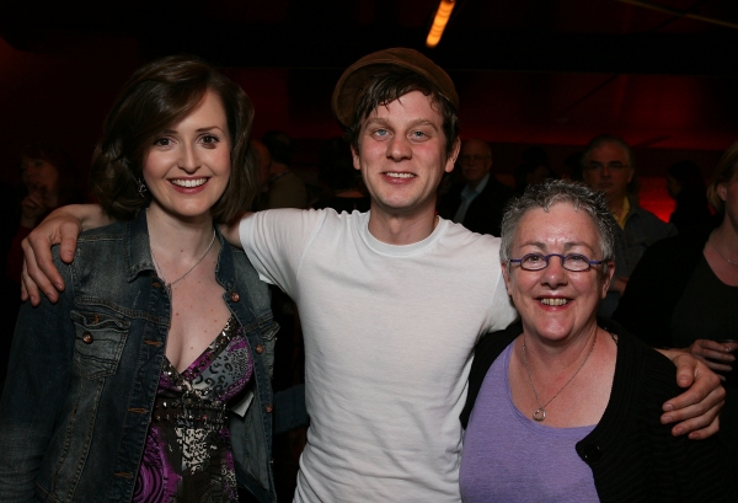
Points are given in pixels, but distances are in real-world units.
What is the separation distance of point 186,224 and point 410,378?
0.81 m

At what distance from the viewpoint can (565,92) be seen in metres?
8.95

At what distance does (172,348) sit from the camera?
6.33 ft

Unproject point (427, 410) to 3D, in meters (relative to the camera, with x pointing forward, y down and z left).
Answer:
(1.88, 0.44, -0.16)

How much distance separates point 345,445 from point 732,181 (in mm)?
1830

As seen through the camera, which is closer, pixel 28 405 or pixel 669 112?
pixel 28 405

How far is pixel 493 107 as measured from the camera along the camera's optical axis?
9.80 meters

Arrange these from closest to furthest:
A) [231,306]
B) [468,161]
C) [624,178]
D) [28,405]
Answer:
1. [28,405]
2. [231,306]
3. [624,178]
4. [468,161]

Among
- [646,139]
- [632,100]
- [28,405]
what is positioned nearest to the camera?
[28,405]

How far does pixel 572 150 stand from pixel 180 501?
10.8 meters

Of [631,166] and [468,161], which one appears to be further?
[468,161]

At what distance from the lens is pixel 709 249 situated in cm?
272

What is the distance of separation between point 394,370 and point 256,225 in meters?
0.68

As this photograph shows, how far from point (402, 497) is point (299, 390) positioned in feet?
2.13

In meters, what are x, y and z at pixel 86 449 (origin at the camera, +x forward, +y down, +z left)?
(1.79, 0.52, 0.74)

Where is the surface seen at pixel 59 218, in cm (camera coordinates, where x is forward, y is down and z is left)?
(194, -9, 88)

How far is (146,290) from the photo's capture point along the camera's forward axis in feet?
6.39

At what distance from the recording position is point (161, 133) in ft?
6.25

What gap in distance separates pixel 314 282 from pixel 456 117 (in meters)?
0.68

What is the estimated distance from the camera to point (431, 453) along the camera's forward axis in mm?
1874

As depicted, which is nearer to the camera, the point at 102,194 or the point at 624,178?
the point at 102,194

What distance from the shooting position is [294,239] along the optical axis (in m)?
2.08

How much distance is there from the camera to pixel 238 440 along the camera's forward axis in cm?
217
